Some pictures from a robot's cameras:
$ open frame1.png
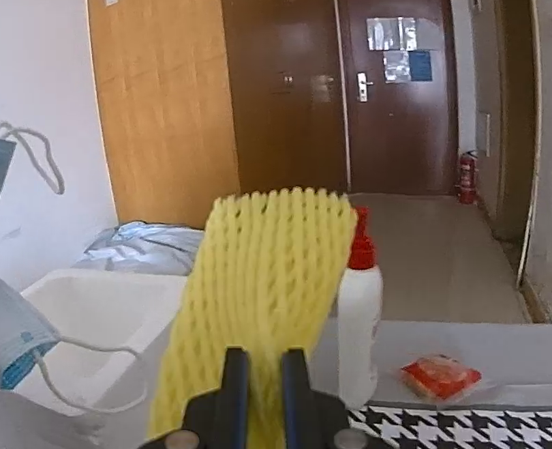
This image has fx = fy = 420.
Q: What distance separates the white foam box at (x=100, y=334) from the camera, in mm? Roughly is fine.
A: 369
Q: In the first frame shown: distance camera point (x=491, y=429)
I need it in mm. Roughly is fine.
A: 329
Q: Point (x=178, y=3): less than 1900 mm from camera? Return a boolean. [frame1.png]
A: True
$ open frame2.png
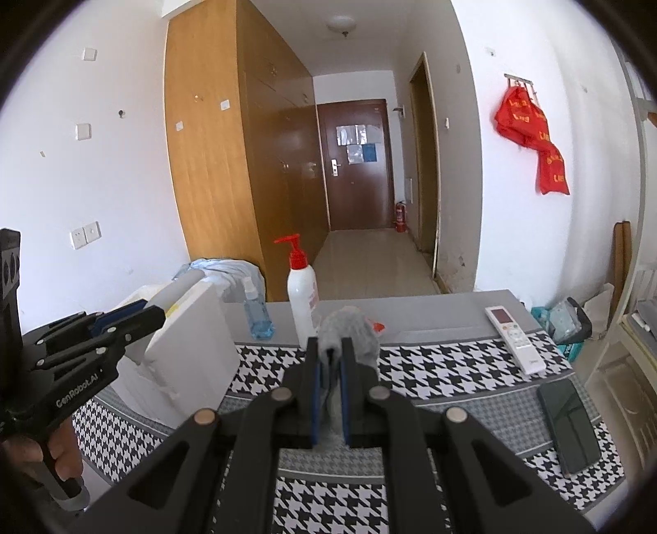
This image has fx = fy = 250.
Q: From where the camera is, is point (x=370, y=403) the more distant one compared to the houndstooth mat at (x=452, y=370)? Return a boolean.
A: False
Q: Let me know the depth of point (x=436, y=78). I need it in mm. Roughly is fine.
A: 1273
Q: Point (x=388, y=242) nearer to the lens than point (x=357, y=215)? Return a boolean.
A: True
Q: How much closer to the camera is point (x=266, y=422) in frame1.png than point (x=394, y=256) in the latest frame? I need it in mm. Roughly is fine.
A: 2637
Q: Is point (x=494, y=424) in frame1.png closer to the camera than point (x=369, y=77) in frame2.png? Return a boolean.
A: True
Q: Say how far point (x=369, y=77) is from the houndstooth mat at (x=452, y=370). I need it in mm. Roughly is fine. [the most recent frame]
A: 4021
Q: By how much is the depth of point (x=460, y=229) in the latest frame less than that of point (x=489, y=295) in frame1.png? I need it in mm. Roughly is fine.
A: 481
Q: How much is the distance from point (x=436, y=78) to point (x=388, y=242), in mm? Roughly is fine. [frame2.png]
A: 2168
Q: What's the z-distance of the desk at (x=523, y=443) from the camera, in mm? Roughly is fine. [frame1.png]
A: 302
